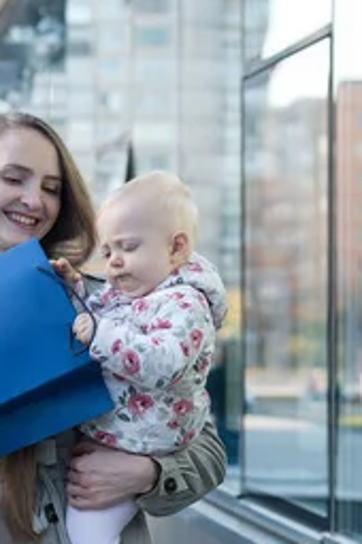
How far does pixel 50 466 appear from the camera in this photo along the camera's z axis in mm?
2908

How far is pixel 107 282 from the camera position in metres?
2.97

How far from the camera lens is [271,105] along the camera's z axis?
23.3ft

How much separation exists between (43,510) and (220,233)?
14.1 feet

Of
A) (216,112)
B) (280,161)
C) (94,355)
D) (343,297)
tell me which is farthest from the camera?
(280,161)

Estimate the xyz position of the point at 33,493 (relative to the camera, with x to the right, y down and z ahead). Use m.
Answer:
(-0.24, 0.36, 2.86)

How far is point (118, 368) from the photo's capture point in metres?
2.72

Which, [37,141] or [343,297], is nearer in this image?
[37,141]

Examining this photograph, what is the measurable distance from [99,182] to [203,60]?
3451 mm

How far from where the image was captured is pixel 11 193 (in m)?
2.98

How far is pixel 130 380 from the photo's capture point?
275 centimetres

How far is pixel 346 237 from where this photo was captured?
5.33 m

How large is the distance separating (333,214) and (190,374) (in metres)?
2.28

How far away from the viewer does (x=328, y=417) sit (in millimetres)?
4943

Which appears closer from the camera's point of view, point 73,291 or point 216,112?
point 73,291

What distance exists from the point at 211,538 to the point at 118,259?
253 centimetres

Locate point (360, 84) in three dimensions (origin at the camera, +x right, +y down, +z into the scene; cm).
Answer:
(68, -71, 676)

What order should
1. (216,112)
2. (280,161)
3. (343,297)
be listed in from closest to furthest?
(343,297) < (216,112) < (280,161)

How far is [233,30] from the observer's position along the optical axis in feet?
20.4

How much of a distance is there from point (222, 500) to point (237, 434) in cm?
41

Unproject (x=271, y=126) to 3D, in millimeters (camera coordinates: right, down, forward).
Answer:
(403, -645, 7918)

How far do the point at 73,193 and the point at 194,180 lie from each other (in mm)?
4252

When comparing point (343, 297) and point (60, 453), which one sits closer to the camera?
point (60, 453)
